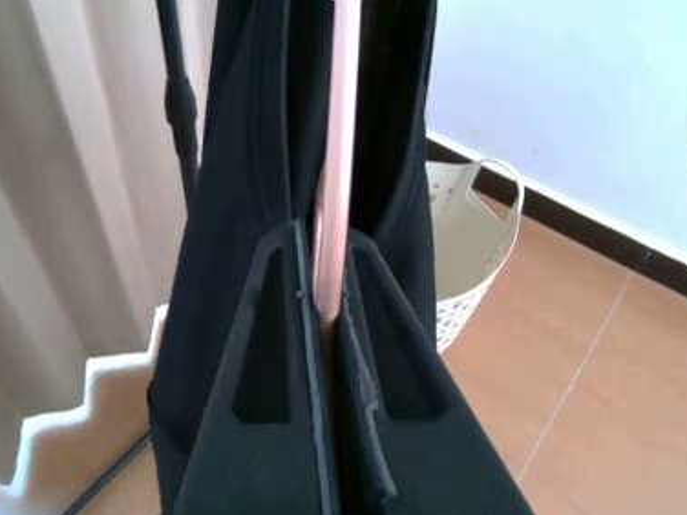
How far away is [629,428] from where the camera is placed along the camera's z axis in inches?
53.01

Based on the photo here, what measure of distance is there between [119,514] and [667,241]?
4.534 feet

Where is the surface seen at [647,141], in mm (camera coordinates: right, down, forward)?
(657, -253, 1399)

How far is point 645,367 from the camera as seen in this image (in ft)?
4.747

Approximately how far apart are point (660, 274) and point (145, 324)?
4.138ft

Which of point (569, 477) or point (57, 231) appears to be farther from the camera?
point (569, 477)

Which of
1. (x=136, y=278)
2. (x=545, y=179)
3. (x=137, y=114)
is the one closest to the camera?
(x=137, y=114)

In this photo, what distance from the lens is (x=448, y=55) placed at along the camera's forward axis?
60.41 inches

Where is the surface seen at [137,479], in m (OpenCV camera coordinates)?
(-0.411, 0.443, 1.135)

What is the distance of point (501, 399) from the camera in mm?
1357

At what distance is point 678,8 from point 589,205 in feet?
1.643

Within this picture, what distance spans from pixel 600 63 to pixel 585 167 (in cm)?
26.3

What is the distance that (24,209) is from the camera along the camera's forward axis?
2.874ft

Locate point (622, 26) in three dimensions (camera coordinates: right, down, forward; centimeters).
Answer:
(55.0, -46.3, 127.8)

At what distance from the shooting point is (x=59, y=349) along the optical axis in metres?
1.098

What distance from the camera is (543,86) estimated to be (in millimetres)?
1445

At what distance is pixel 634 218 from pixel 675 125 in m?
0.262

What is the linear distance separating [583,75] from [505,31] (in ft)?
0.650

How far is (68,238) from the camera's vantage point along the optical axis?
3.140 feet

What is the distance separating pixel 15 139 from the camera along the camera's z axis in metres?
0.780

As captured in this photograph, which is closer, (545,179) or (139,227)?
(139,227)

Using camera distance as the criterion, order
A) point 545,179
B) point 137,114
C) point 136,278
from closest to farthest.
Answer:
point 137,114
point 136,278
point 545,179

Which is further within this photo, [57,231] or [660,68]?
[660,68]
